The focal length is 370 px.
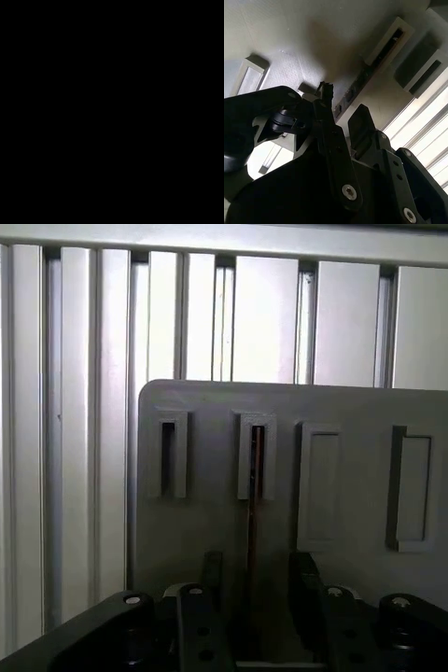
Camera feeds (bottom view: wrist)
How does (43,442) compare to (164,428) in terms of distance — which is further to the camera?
(43,442)

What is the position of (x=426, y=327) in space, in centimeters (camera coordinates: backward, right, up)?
(-17.7, 9.8, 5.8)

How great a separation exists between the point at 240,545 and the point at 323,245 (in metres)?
0.146

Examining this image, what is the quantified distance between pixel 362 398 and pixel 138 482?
109 millimetres

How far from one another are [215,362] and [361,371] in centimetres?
7.0

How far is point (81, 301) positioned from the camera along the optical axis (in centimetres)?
16.9

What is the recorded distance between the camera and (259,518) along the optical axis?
0.169m

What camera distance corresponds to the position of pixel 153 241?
169mm

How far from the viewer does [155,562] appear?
16.9 centimetres

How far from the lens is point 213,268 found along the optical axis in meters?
0.171

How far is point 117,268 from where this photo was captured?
169 millimetres

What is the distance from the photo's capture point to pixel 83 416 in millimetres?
172

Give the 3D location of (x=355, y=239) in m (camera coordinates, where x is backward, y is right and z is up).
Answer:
(-0.173, 0.062, 0.098)

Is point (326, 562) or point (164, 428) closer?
point (164, 428)

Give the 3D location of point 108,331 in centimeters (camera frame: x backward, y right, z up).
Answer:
(-17.1, -5.3, 5.4)

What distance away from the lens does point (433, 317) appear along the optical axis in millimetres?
176

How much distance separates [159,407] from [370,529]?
0.372ft

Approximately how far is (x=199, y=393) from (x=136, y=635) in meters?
0.100

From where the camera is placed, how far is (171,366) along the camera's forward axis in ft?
0.567

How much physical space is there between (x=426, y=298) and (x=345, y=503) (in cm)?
10.6
